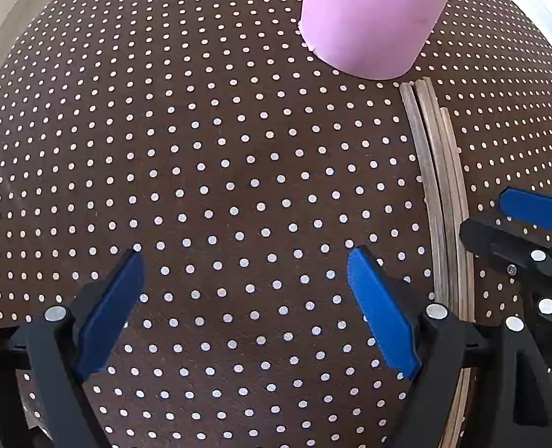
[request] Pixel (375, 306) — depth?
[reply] about 3.6 in
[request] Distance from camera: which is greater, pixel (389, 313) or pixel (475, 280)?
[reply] pixel (475, 280)
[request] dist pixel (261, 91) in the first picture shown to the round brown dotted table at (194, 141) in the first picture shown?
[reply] about 1.8 in
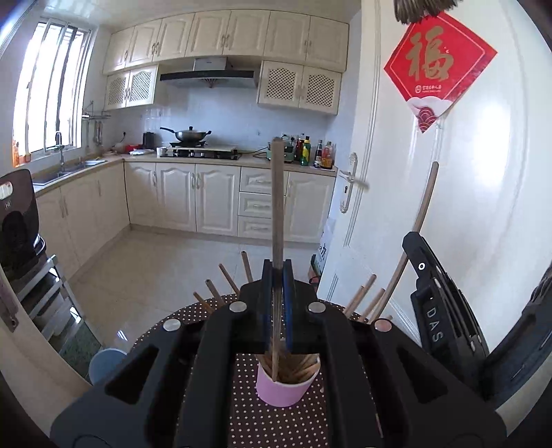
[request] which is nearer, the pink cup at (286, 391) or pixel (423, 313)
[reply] pixel (423, 313)
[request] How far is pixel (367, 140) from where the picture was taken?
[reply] about 27.1 in
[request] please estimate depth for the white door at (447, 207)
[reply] about 14.2 in
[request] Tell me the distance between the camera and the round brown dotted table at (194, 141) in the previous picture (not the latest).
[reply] about 5.7 in
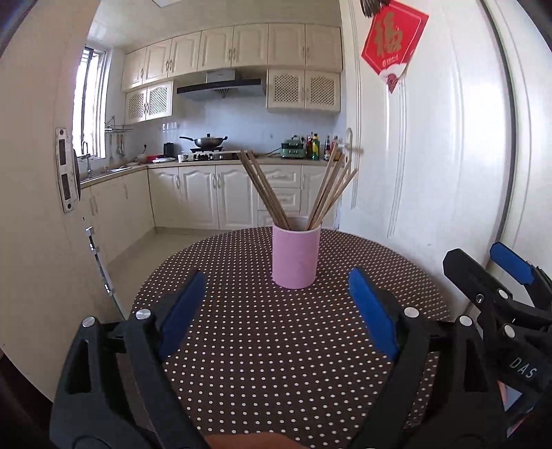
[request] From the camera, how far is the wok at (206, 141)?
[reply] about 80.5 in
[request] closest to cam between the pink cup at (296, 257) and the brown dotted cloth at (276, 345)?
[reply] the brown dotted cloth
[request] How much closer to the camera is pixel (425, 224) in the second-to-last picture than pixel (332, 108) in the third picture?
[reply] 59.2 in
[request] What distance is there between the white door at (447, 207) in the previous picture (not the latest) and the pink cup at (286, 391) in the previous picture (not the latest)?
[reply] about 18.3 in
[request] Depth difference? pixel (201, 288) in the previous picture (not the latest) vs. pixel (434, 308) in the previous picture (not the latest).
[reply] about 51.6 in
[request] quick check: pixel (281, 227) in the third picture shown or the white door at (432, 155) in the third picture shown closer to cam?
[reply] pixel (281, 227) in the third picture shown
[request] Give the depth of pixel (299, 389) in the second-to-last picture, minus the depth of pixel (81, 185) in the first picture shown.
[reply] 2.7 in
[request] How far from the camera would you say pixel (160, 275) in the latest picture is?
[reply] about 14.4 in
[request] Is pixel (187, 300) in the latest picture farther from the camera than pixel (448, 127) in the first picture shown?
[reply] no
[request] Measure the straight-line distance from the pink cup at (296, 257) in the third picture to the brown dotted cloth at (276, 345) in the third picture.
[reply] about 5.5 in
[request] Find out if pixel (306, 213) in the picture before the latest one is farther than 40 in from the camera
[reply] yes
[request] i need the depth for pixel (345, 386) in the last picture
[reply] about 6.8 in
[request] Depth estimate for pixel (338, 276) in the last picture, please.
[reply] about 15.3 in
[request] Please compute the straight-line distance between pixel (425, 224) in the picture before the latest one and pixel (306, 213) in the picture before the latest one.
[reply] about 58.1 in
